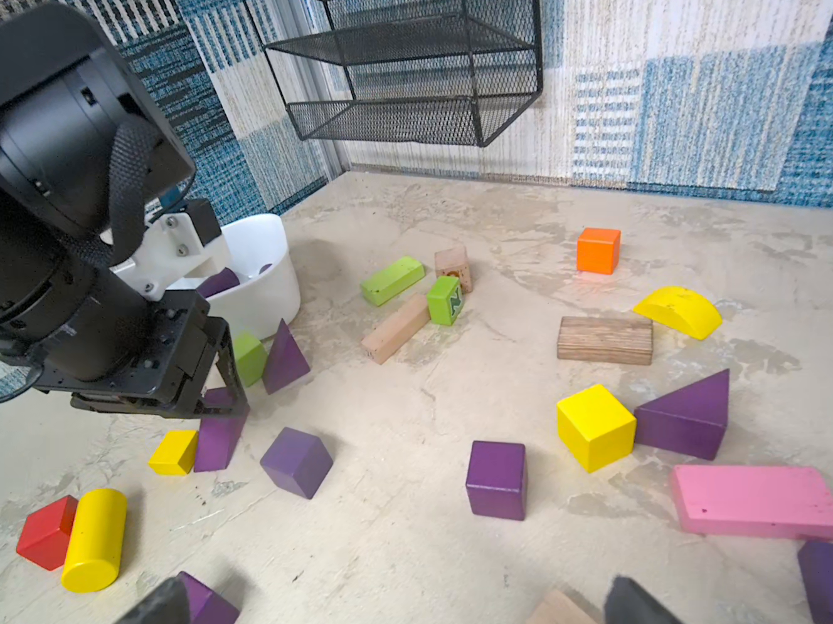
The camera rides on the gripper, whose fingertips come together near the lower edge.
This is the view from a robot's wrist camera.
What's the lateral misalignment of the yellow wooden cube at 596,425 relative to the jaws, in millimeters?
Best guess: 107 mm to the right.
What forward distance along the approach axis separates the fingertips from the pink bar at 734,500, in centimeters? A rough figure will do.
Roughly 9 cm.
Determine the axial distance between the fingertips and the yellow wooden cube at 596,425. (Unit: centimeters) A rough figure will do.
13 cm along the approach axis.
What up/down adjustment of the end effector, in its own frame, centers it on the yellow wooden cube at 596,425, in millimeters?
It's 42 mm down.
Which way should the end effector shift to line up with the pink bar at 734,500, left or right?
Right for the pink bar at 734,500.
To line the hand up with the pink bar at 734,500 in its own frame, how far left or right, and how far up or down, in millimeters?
Move 160 mm to the right and 56 mm down.
